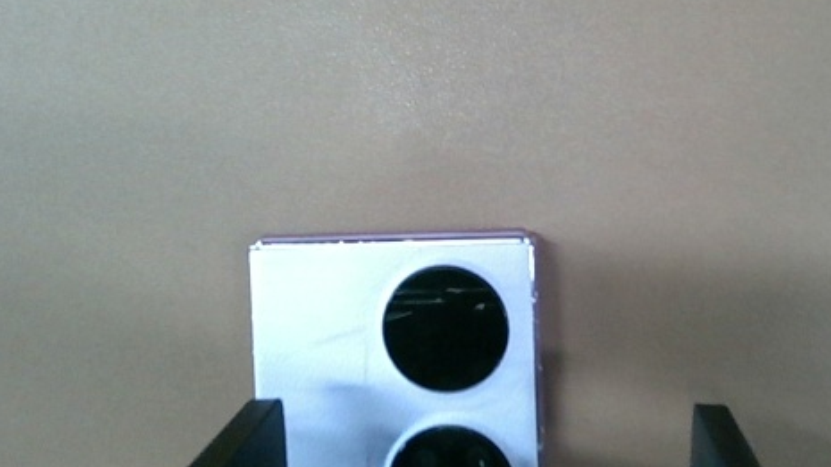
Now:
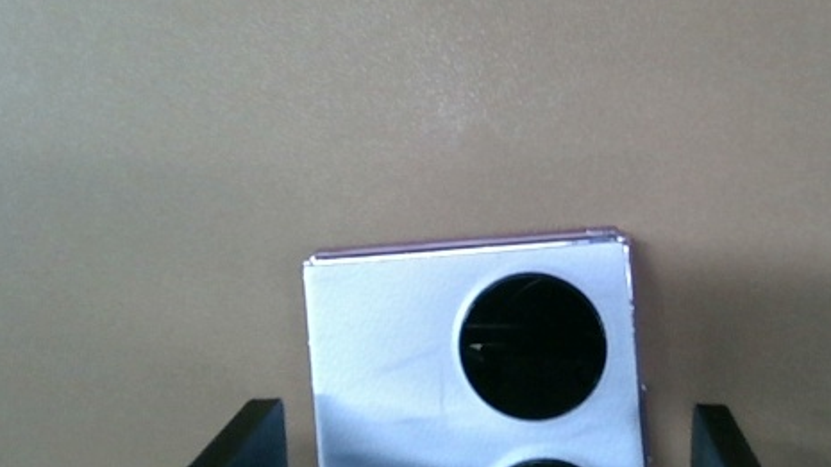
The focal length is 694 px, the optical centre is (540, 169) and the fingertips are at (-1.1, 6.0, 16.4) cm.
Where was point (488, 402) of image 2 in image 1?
[405, 375]
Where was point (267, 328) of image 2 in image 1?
[216, 302]
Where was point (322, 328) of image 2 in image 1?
[264, 305]
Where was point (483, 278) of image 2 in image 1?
[405, 268]
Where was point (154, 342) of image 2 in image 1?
[114, 310]
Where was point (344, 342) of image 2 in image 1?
[282, 318]
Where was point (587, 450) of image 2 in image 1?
[488, 419]
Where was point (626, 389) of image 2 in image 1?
[524, 369]
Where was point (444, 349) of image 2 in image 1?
[369, 328]
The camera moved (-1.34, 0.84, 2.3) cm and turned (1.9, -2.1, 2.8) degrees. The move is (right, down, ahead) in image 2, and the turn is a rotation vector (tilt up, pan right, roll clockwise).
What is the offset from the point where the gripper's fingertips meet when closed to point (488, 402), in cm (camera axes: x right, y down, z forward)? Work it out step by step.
Match in image 1: (405, 375)
Lens distortion: small
With the camera's turn undone = (405, 375) rotated by (-1.9, 2.1, -2.8) degrees = (441, 405)
Disparity in x = 441 - 488 = -47 px
Pixels from centre = 441 - 540 = -99 px
Depth = (focal length * move right - pixels from centre * move ahead) / disparity = (694 * (-1.34) - (-99) * 2.3) / (-47) = (-929.96 - (-227.7)) / (-47) = -702.26 / (-47) = 14.9 cm
Right of the camera = (x - centre x) * depth / focal length = (488 - 540) * 14.9 / 694 = -1.1 cm
Down from the camera = (y - centre y) * depth / focal length = (402 - 169) * 14.9 / 694 = 5.0 cm
From the fingertips = (right, down, depth) - fingertips = (-1.1, 5.0, 14.9) - (-1.1, 6.0, 16.4) = (0.0, -1.0, -1.5) cm
Would closing now pinch that exact spot? maybe
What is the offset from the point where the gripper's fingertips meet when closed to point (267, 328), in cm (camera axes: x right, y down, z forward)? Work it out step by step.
Match in image 1: (216, 302)
Lens distortion: small
With the camera's turn undone = (216, 302) rotated by (-1.9, 2.1, -2.8) degrees = (252, 339)
Disparity in x = 252 - 267 = -15 px
Pixels from centre = 252 - 540 = -288 px
Depth = (focal length * move right - pixels from centre * move ahead) / disparity = (694 * (-1.34) - (-288) * 2.3) / (-15) = (-929.96 - (-662.4)) / (-15) = -267.56 / (-15) = 17.8 cm
Right of the camera = (x - centre x) * depth / focal length = (267 - 540) * 17.8 / 694 = -7.0 cm
Down from the camera = (y - centre y) * depth / focal length = (328 - 169) * 17.8 / 694 = 4.1 cm
From the fingertips = (right, down, depth) - fingertips = (-7.0, 4.1, 17.8) - (-1.1, 6.0, 16.4) = (-5.9, -1.9, 1.4) cm
Would closing now pinch that exact spot? no
